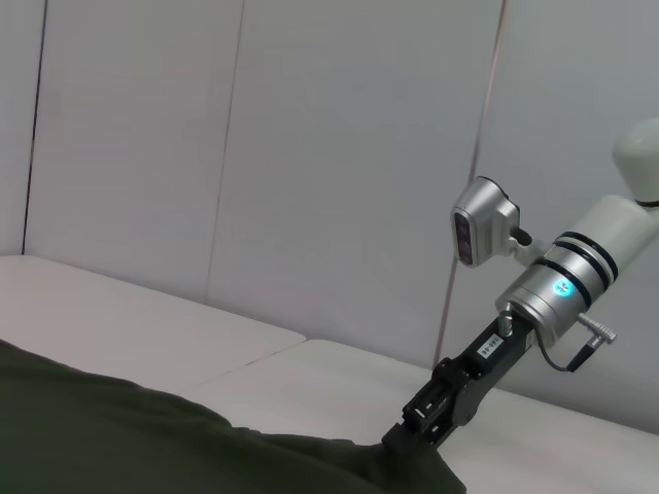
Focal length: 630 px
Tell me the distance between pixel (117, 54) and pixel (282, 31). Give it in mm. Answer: around 295 millimeters
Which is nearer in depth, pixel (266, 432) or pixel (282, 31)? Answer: pixel (266, 432)
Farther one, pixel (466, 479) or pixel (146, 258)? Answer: pixel (146, 258)
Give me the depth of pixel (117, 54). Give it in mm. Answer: around 1008 millimeters
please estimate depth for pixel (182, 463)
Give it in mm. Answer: around 474 millimeters
